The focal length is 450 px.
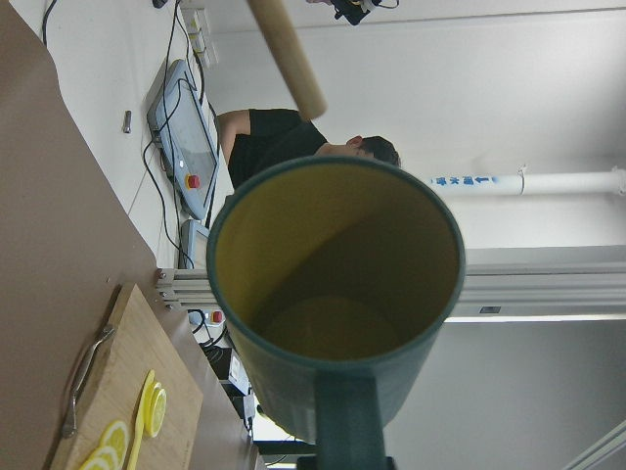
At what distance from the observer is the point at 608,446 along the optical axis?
1.094 meters

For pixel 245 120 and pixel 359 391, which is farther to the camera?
pixel 245 120

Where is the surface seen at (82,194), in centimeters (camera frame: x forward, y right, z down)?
(46.3, -23.5, -4.4)

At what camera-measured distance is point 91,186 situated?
1.573ft

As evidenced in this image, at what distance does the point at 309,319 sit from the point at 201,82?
3.475 ft

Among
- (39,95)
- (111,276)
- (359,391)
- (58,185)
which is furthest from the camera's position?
(111,276)

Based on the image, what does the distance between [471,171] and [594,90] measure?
2.590 feet

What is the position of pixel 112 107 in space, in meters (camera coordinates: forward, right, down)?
(0.728, -0.321, -0.209)

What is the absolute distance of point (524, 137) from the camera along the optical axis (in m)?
2.746

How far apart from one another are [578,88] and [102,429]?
2846 millimetres

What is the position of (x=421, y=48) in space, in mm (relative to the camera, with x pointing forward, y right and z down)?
(2391, 565, -994)

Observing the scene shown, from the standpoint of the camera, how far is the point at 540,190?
2621mm

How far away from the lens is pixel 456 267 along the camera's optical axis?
5.21 inches

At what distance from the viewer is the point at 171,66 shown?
0.937 m

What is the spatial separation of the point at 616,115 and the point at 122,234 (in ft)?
9.707

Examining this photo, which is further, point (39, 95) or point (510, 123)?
point (510, 123)

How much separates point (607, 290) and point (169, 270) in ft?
1.902

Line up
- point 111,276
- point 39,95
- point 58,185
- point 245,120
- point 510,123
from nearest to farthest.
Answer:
point 39,95 → point 58,185 → point 111,276 → point 245,120 → point 510,123

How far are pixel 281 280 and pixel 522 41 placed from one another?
2.632 m

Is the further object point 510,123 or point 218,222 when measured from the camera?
point 510,123

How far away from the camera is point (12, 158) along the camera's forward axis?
366mm

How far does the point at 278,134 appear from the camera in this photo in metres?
1.693

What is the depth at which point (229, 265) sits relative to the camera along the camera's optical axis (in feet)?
0.496
